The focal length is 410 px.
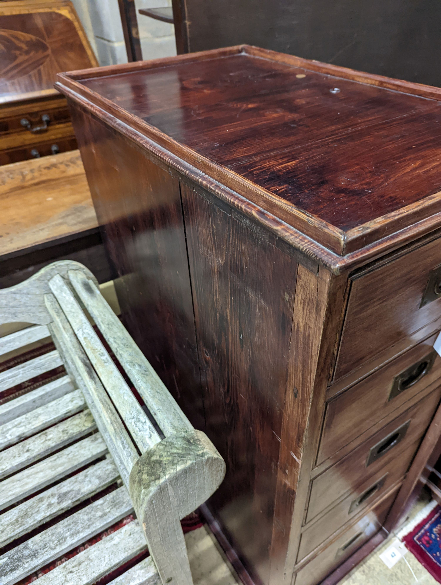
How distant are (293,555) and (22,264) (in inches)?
40.0

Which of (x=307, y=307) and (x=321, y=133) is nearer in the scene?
(x=307, y=307)

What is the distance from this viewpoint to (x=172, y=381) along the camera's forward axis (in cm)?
108

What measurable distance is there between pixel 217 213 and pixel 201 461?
0.37 metres

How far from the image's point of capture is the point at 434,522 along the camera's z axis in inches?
49.7

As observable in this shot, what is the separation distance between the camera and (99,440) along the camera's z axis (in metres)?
1.02

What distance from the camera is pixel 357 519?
968 mm

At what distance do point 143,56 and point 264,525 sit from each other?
168 centimetres

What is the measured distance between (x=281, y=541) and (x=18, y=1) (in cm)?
187

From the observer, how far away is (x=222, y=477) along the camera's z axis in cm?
67

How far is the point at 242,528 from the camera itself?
0.97 metres

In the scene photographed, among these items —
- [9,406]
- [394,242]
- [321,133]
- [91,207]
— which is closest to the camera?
[394,242]

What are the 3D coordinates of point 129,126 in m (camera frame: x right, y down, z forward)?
(-0.16, -0.28, 0.70)

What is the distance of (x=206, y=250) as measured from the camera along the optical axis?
0.63 m

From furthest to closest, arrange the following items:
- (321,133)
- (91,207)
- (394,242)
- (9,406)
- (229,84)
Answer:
(91,207), (9,406), (229,84), (321,133), (394,242)

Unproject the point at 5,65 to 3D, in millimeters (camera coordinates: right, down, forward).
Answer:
(-748, -794, 1438)

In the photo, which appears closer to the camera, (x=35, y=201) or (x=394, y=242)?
(x=394, y=242)

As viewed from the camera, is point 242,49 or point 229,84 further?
point 242,49

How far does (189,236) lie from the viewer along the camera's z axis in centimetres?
67

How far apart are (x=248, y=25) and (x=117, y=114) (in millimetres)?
696

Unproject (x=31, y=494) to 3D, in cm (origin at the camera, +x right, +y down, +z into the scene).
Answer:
(-54, 58, 118)

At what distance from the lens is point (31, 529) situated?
2.89ft

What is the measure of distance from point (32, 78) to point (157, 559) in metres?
1.55
